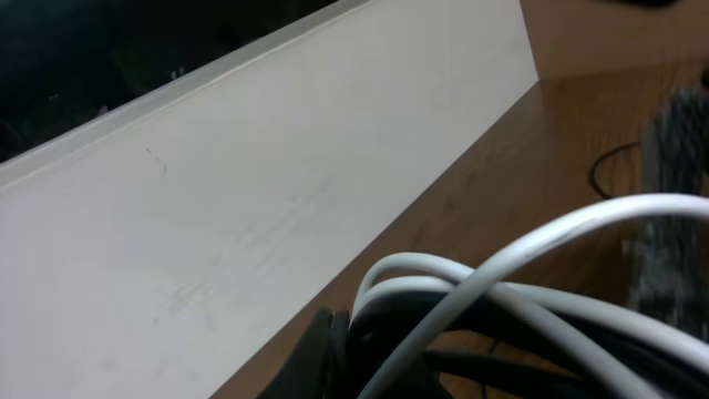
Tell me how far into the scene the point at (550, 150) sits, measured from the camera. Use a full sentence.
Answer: The camera is separated from the point at (550, 150) by 67 cm.
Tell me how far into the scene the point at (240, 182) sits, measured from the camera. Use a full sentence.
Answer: The camera is separated from the point at (240, 182) by 50 cm.
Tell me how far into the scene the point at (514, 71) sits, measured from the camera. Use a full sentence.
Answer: The camera is separated from the point at (514, 71) by 90 cm.
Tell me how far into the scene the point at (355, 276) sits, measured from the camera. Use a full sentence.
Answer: The camera is separated from the point at (355, 276) by 59 cm.
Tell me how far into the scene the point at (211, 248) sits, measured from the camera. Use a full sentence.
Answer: The camera is separated from the point at (211, 248) by 49 cm.
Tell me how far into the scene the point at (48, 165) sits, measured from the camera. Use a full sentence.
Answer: The camera is separated from the point at (48, 165) by 38 cm.
